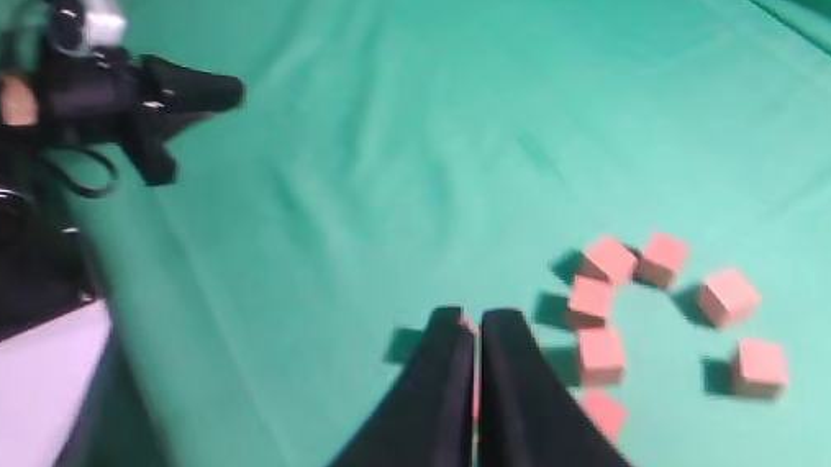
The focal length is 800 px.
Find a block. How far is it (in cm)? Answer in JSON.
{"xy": [602, 359], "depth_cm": 56.2}
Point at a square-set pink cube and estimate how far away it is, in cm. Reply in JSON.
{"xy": [610, 261], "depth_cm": 63.0}
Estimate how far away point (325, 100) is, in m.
0.79
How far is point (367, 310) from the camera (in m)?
0.62
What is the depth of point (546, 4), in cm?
91.2
